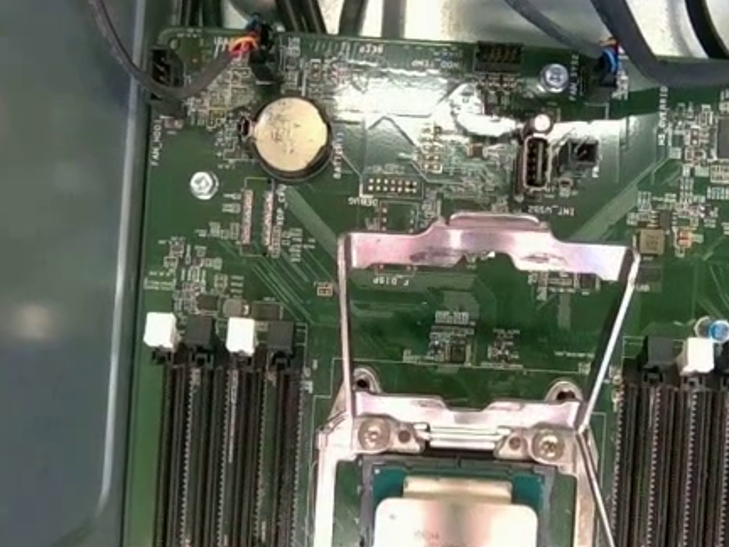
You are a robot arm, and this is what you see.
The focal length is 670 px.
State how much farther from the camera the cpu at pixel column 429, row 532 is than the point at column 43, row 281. Approximately 2.4 cm
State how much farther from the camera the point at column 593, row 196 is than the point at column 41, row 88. Approximately 3.9 cm
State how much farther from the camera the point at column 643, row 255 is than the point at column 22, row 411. Approximately 4.0 cm
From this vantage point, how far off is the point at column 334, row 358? Approximately 18.4 cm
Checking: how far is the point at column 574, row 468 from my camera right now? Approximately 17.4 cm
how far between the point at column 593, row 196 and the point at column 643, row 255 Approximately 2.2 cm
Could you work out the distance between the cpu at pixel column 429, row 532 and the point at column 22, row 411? Approximately 10.1 cm
